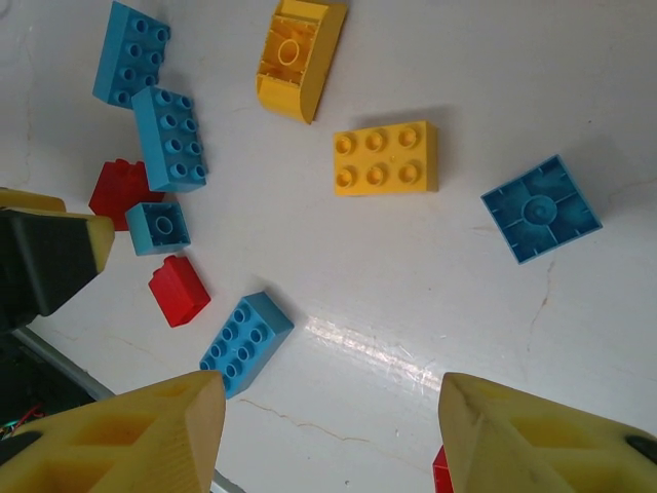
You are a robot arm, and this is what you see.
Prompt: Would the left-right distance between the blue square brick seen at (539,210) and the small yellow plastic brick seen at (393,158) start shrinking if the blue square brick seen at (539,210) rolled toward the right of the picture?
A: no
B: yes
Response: A

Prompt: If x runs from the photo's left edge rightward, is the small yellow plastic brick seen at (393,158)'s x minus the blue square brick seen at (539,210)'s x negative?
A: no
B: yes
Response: B

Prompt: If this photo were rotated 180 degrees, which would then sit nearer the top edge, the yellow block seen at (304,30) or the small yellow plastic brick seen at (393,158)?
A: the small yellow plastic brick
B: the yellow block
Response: A

